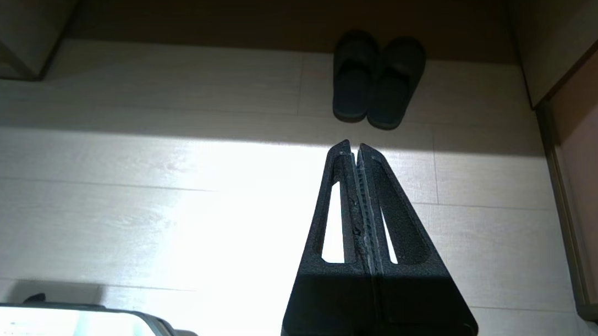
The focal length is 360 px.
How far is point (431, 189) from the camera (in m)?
0.736
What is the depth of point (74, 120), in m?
0.785
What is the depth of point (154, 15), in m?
0.923
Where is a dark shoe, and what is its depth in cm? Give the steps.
Position in the image: (403, 56)
Edges: (375, 78), (416, 87)
Apparent span = √((416 - 375)² + (87 - 78)²) = 42 px
Actual span ≈ 9.6 cm
Distance from the camera = focal length · actual span / apparent span = 360 · 9.6 / 42 = 82.3 cm
